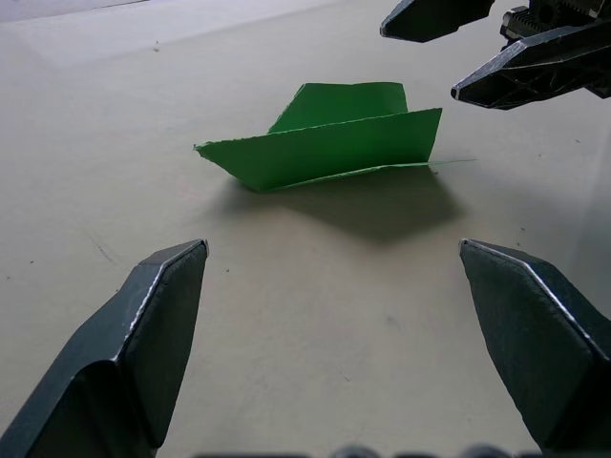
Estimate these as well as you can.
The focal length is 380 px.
Give the 3D distance separating pixel (293, 271) and pixel (278, 296). I need it in inches.
=> 0.6 inches
Is it pixel (502, 312) or pixel (243, 397) that's farther from the camera?
=> Pixel (243, 397)
What's the distance between pixel (269, 251) and pixel (179, 44), in inches?
=> 7.3 inches
